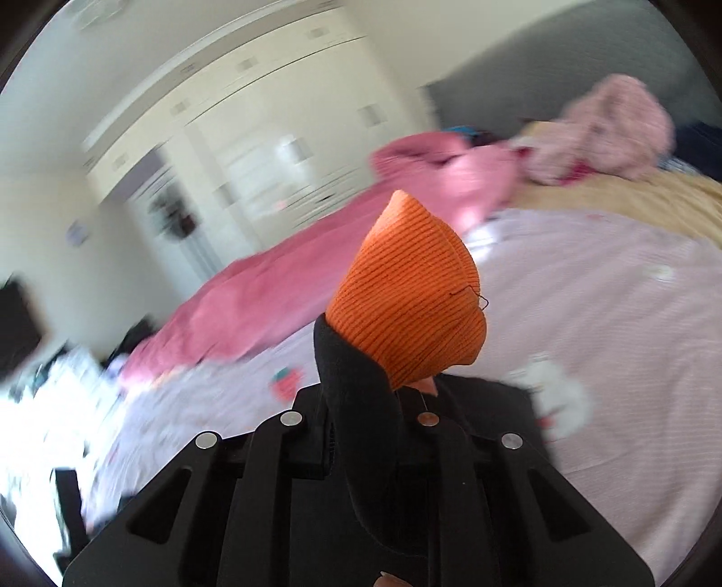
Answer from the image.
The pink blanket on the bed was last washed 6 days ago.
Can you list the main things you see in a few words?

Dark garment with ribbed end, bed, sheet, blankets, headboard, wardrobe, black gripper

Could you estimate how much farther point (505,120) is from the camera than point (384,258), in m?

0.97 m.

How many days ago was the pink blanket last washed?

The pink blanket was last washed 6 days ago.

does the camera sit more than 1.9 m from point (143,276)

Yes.

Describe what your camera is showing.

A black gripper is holding a dark piece of clothing with an orange ribbed end over an unmade bed in a bedroom with white wardrobes.

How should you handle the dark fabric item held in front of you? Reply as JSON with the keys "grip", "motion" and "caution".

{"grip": "gentle but firm pinch on the fabric", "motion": "lift slowly and lay it flat before folding", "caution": "avoid snagging the loose thread"}

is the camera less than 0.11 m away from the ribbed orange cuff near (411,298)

Yes.

